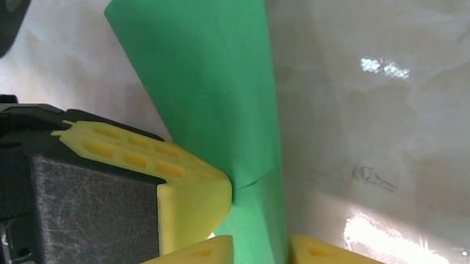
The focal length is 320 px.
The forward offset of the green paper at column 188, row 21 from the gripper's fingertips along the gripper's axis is 2.3 inches.
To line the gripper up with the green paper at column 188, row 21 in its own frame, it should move 1.1 inches left and 2.2 inches up.
